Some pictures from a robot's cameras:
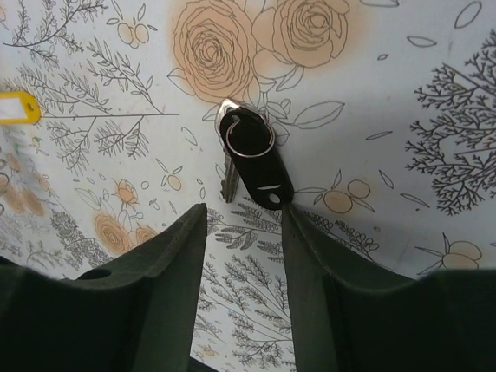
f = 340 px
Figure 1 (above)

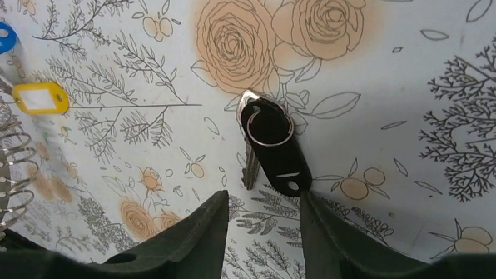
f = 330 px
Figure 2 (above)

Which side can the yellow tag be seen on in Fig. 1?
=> left
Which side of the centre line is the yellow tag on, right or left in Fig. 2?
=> left
